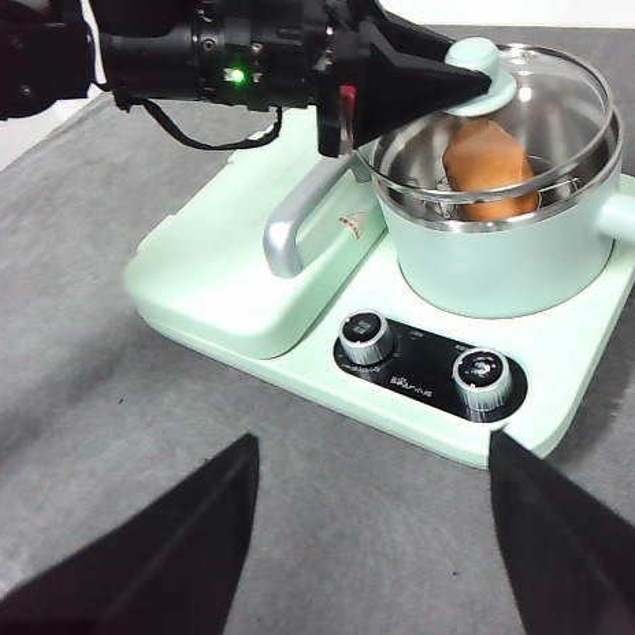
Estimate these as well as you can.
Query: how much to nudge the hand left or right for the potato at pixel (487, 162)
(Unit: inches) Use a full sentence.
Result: The left/right gap between the gripper fingers and the potato at pixel (487, 162) measures 2.9 inches to the right.
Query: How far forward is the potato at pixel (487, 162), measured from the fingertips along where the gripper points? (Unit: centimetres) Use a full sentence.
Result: The remaining forward travel before the fingers are even with the potato at pixel (487, 162) is 28.3 centimetres.
